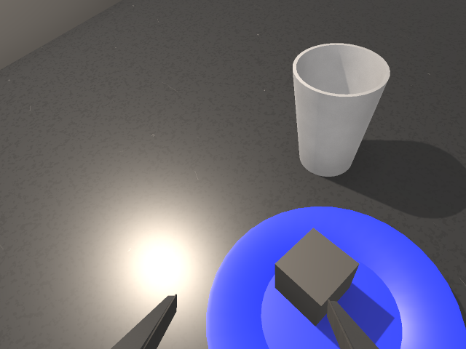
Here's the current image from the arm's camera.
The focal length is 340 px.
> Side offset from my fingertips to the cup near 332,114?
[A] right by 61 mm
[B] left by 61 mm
A
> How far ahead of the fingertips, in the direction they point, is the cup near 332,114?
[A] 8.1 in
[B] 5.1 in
B
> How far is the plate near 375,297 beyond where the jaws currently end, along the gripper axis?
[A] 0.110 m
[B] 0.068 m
A
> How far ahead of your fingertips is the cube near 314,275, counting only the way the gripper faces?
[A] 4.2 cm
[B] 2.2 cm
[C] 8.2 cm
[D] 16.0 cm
C
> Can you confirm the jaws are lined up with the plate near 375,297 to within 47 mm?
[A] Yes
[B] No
B
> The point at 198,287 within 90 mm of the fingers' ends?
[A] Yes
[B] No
B
